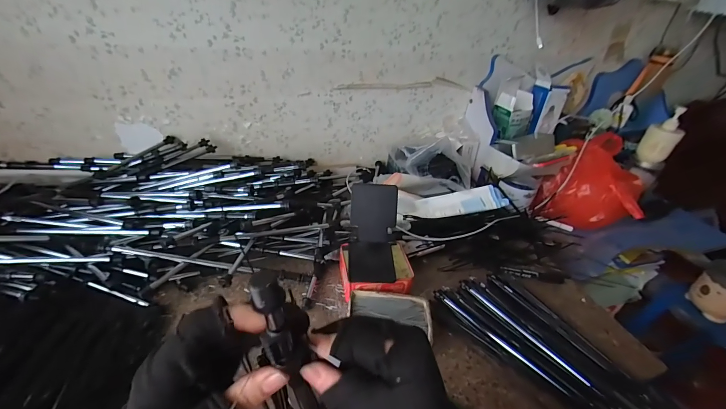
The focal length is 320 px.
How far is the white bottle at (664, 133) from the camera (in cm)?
86.9
